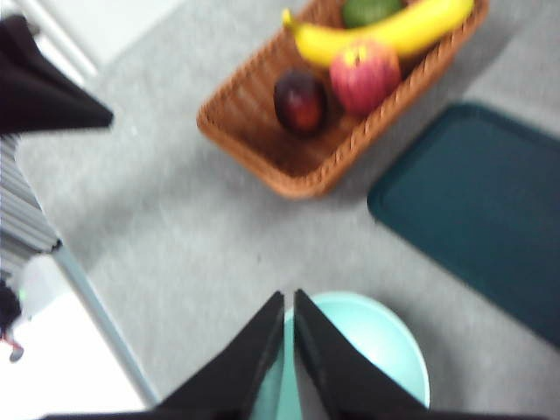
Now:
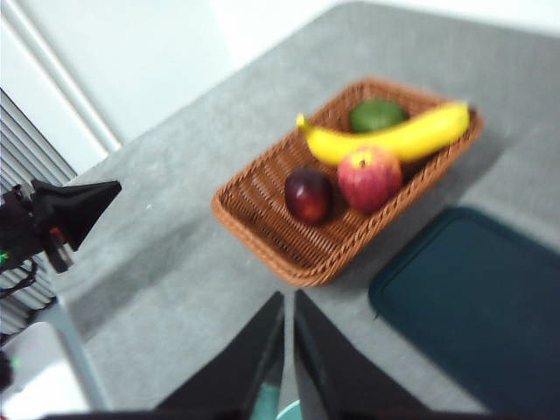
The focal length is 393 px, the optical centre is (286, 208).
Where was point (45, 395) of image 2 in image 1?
[53, 322]
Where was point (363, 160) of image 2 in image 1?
[358, 57]
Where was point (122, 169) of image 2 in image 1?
[102, 95]
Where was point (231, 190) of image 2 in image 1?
[217, 104]
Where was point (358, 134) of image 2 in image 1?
[351, 29]
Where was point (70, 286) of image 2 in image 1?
[64, 218]
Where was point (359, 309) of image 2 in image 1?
[358, 217]
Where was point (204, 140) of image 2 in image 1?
[185, 55]
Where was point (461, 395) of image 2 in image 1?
[464, 290]
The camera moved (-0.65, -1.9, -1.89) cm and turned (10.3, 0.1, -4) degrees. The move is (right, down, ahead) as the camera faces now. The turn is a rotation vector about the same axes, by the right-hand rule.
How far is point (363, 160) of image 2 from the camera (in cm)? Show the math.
Match in image 1: (358, 57)
Lens distortion: small
Without the rotation = (358, 57) rotated by (-10.3, -0.1, 4) degrees = (361, 139)
Parallax in y = 139 - 160 = -21 px
Pixels from centre = 139 - 208 = -69 px
Depth = (focal length · move down - pixels from centre · move ahead) / parallax = (393 · (-1.9) - (-69) · (-1.89)) / (-21) = (-746.7 - 130.41) / (-21) = -877.11 / (-21) = 41.8 cm
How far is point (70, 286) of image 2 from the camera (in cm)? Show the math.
Match in image 1: (64, 218)
Lens distortion: small
Without the rotation = (64, 218) rotated by (-10.3, -0.1, 4) degrees = (57, 274)
Parallax in x = 57 - 70 = -13 px
Pixels from centre = 57 - 286 = -229 px
Depth = (focal length · move right - pixels from centre · move ahead) / parallax = (393 · (-0.65) - (-229) · (-1.89)) / (-13) = (-255.45 - 432.81) / (-13) = -688.26 / (-13) = 52.9 cm
